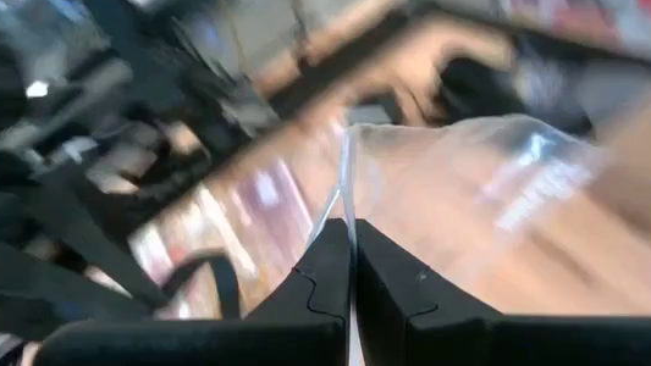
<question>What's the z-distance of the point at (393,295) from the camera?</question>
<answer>6.8cm</answer>
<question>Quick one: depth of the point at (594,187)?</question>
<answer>32.3cm</answer>
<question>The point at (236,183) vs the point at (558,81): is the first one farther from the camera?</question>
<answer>Yes</answer>
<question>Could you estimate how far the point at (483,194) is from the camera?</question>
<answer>36.2cm</answer>
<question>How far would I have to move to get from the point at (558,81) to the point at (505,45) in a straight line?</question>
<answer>9.4cm</answer>
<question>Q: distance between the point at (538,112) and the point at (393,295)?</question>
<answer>36.3cm</answer>
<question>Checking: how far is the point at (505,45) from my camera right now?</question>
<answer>44.4cm</answer>
